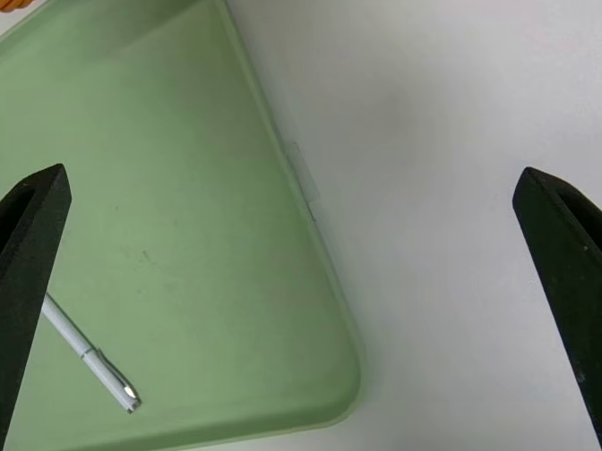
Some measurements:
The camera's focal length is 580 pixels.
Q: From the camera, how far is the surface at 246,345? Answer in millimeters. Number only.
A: 321
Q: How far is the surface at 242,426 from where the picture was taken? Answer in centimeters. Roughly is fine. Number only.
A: 33
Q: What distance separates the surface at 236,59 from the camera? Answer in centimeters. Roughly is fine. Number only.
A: 29
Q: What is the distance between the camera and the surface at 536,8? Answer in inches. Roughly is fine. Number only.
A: 10
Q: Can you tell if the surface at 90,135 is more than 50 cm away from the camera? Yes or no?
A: No.
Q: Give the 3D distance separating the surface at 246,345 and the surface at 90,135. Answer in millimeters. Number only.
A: 152
